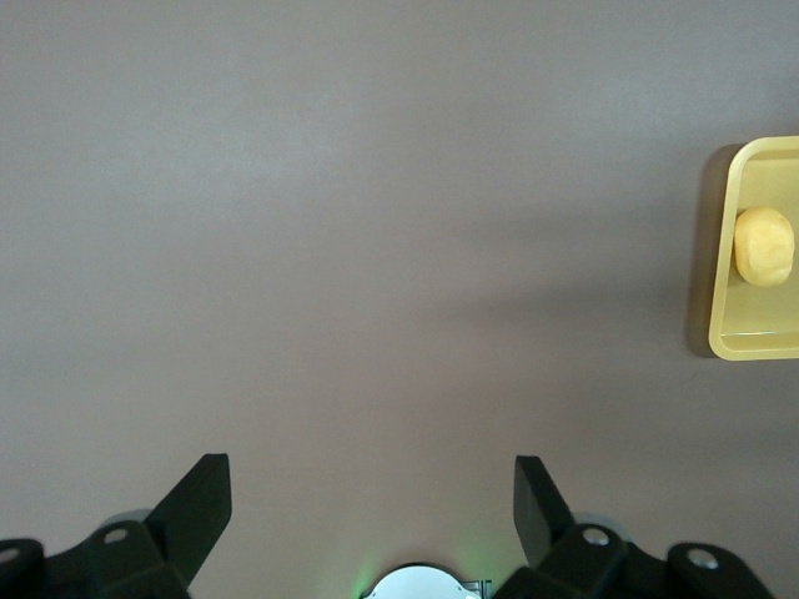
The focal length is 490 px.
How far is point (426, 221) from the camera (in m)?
0.572
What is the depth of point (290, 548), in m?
0.681
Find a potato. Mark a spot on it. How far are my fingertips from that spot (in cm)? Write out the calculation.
Where the fingertips would meet: at (373, 487), depth ≈ 16.4 cm
Potato: at (764, 245), depth ≈ 53.9 cm
Ahead = object depth - fingertip depth = 53.9 - 16.4 = 37.5 cm
Right of the fingertips ≈ 41.7 cm
Down from the fingertips ≈ -12.9 cm
Total distance = sqrt(ahead^2 + right^2 + down^2) = sqrt(37.5^2 + 41.7^2 + (-12.9)^2) = 57.5 cm
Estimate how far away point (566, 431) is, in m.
0.633
